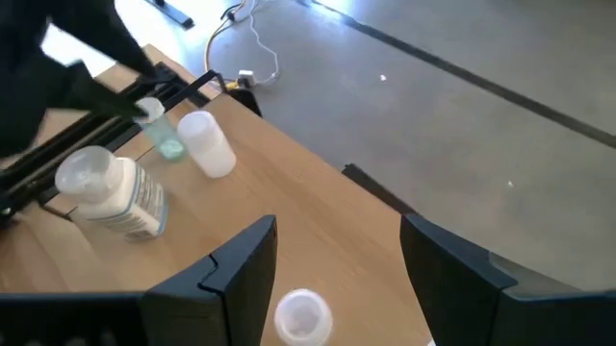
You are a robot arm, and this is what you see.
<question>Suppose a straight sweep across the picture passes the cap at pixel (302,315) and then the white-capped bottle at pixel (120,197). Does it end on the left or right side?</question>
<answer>left</answer>
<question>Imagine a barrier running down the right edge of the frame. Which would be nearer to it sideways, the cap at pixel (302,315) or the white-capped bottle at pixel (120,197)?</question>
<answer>the cap</answer>
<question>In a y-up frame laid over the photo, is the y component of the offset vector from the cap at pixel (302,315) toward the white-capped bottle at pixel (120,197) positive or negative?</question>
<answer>positive</answer>
